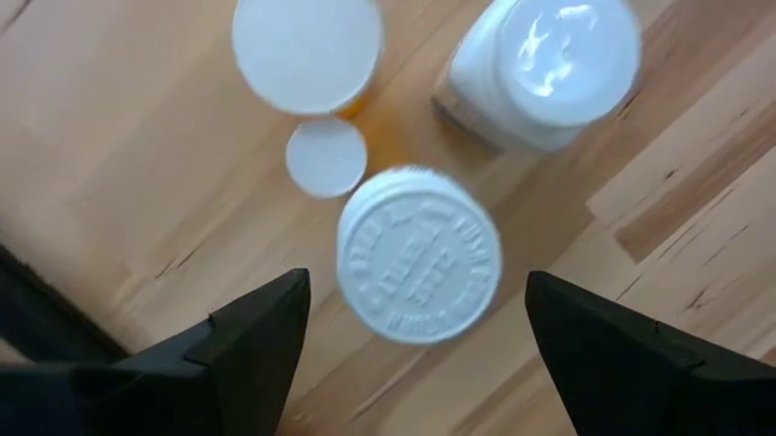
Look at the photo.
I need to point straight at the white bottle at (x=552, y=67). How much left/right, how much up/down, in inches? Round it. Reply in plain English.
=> Relative to where the gripper currently aims, the white bottle at (x=552, y=67) lies 1 inch right and 2 inches up.
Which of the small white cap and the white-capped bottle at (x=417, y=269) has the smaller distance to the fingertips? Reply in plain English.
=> From the fingertips, the nearer of the small white cap and the white-capped bottle at (x=417, y=269) is the white-capped bottle.
